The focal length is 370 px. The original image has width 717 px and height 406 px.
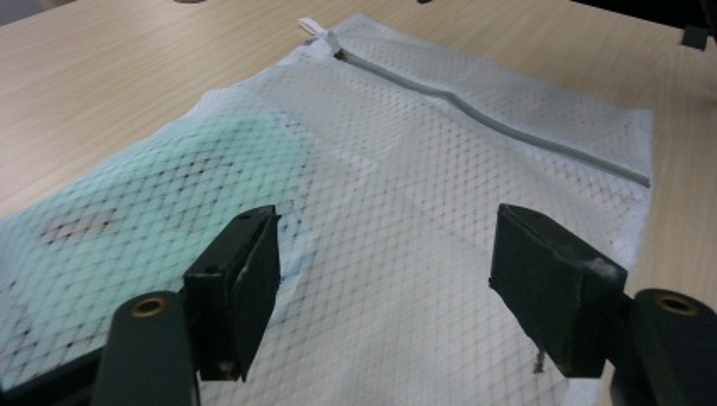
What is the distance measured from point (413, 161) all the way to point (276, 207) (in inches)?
3.78

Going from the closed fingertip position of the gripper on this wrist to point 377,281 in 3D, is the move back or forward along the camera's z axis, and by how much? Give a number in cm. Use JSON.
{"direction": "forward", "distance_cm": 7.6}

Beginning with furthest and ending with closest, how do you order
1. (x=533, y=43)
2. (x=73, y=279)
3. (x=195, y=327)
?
(x=533, y=43)
(x=73, y=279)
(x=195, y=327)

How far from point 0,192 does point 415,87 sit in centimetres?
28.8

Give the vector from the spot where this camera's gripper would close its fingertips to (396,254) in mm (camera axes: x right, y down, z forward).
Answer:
(11, 20, 87)

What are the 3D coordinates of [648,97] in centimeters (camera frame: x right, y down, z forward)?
(24.1, -8.8, 30.2)

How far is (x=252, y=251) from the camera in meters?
0.081

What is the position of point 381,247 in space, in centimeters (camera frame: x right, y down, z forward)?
(1.2, 2.4, 20.2)

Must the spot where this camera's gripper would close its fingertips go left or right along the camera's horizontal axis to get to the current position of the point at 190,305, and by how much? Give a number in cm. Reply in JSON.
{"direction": "left", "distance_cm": 4.2}

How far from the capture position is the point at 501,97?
292mm

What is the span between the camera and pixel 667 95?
303 millimetres

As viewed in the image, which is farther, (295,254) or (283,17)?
(283,17)

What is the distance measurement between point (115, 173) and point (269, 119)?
0.090m

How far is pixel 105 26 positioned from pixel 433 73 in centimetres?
31.5

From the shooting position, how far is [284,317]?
17.5 cm

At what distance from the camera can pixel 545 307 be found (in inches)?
3.07

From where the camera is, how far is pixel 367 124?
265mm

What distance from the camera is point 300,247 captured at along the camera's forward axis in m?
0.194

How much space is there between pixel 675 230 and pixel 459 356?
0.163 meters

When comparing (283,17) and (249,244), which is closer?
(249,244)

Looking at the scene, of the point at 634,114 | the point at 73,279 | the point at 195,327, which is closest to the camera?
the point at 195,327

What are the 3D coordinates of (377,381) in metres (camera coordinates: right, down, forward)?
(0.008, 0.078, 0.160)

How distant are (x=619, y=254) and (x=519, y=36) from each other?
249mm

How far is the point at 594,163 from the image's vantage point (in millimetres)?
251

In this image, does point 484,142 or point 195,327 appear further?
point 484,142

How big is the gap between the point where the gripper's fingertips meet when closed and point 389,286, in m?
0.083

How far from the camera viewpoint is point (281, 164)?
0.701 ft
